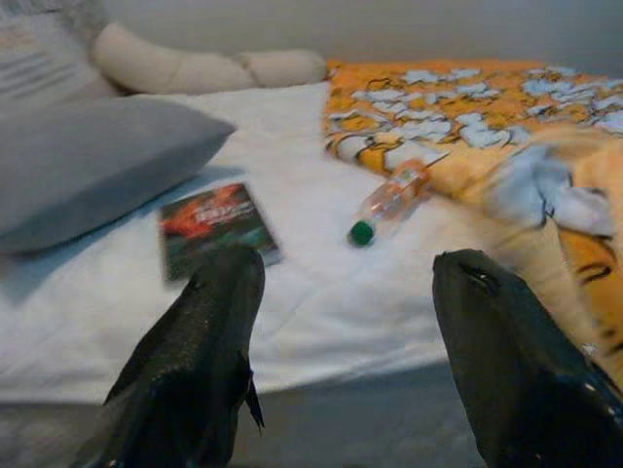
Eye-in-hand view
Does a 1 inch opening suffice to grasp the bottle at (390, 202) across its width? Reply YES or NO. -> NO.
Estimate the distance between the camera and the grey pillow at (81, 165). Tell me briefly. -> Estimated at 20.0 inches.
Camera-to-book at (217, 218) range? Tell me briefly. -> About 22.0 inches from the camera.
